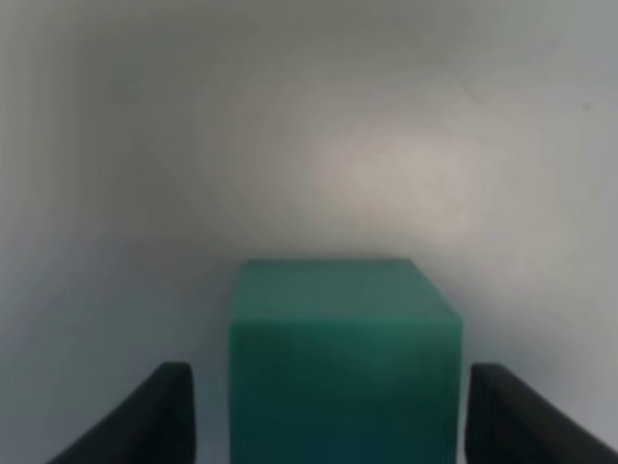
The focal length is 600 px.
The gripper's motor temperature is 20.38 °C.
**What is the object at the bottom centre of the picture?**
It is a teal cube.

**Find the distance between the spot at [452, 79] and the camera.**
0.134 m

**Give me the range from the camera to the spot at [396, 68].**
0.133 m

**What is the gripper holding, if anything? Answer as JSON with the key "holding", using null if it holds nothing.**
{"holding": null}

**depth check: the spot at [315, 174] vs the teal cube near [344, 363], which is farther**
the spot at [315, 174]

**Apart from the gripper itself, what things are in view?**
A teal cube and a plain greyish surface are in view.

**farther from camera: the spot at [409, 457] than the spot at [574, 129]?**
no

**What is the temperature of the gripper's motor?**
20.38 °C

